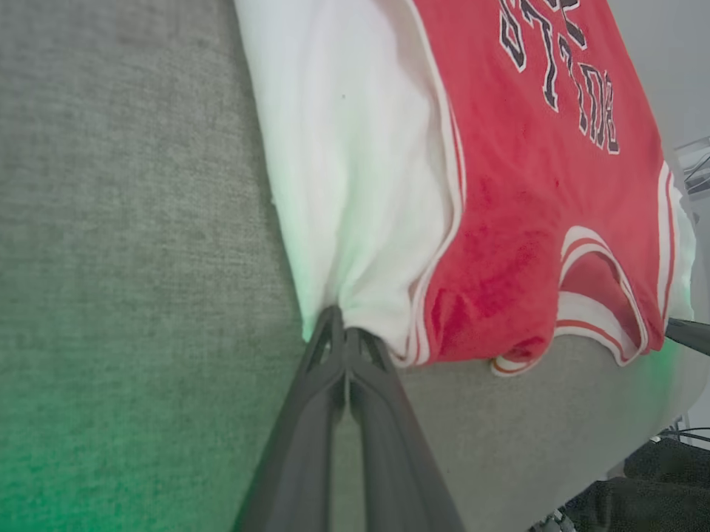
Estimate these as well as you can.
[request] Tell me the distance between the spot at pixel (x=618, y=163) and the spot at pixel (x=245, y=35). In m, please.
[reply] roughly 0.265 metres
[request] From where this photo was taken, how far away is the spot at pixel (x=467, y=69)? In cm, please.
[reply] roughly 14.5 centimetres
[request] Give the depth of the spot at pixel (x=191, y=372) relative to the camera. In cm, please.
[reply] roughly 9.1 centimetres
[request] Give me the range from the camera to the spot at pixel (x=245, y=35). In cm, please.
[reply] roughly 10.1 centimetres
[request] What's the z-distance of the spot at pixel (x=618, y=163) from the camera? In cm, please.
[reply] roughly 25.1 centimetres
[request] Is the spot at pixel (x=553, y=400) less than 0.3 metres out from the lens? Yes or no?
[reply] yes
